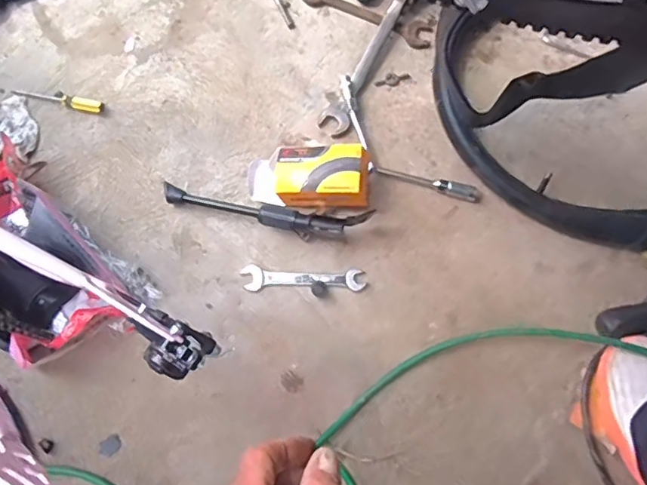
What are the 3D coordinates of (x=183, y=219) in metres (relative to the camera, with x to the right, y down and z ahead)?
(-0.192, -0.031, 0.751)

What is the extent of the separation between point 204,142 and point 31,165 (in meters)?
0.254

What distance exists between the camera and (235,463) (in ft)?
2.141

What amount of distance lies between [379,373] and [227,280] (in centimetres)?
21.9

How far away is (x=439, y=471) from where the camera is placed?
2.182ft

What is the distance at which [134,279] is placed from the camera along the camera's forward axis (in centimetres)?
70.5

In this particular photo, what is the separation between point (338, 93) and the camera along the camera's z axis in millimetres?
803

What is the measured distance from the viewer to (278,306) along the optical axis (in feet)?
2.332

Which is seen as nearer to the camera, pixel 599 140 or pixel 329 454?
pixel 329 454

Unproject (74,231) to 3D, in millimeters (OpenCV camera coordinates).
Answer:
(-320, -13, 692)

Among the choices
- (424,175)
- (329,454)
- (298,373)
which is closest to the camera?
(329,454)

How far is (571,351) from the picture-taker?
0.721 metres

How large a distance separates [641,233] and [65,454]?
74.5 centimetres

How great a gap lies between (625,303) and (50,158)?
78.4cm

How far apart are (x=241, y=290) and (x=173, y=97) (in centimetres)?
31.0

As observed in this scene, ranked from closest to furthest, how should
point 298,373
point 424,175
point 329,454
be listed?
point 329,454 → point 298,373 → point 424,175

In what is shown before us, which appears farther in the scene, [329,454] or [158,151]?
[158,151]

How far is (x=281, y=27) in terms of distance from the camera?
0.833 metres

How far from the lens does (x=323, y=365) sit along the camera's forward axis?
70.1cm

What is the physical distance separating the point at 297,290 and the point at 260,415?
15.6 centimetres

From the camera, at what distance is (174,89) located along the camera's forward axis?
2.641 ft

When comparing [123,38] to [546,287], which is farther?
[123,38]

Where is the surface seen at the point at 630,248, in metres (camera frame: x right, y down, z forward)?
(0.372, 0.005, 0.747)
